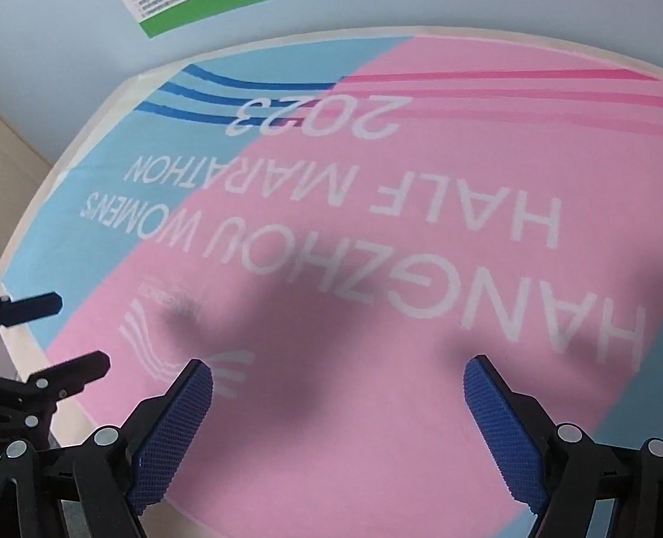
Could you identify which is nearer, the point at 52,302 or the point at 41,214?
the point at 52,302

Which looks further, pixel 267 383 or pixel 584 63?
pixel 584 63

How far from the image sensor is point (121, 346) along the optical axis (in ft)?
0.998

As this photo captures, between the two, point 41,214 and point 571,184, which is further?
point 41,214

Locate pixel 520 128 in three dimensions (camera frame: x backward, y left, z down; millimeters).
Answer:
(-273, -172, -129)

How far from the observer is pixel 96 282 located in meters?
0.366

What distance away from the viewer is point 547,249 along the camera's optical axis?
0.715ft

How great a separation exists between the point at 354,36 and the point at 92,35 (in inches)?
30.91

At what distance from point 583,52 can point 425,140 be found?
0.911ft

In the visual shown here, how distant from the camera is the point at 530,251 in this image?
0.222m

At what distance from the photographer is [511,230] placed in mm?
234

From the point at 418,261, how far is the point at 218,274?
0.564 ft

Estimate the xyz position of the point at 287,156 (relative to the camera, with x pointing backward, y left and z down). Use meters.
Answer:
(-0.347, 0.045, -0.115)

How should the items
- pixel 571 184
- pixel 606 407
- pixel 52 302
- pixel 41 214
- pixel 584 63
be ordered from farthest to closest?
pixel 41 214
pixel 584 63
pixel 571 184
pixel 52 302
pixel 606 407

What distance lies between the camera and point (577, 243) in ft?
0.693

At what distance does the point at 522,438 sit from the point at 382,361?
15.4 centimetres

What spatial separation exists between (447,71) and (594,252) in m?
0.258

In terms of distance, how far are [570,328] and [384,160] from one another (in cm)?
20.8

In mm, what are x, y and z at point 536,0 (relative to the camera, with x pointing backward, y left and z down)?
(-298, -262, -348)

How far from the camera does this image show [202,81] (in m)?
0.524

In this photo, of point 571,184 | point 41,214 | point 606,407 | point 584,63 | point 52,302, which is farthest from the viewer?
point 41,214

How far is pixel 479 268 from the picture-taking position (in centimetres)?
23.0

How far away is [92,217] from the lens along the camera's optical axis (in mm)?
442
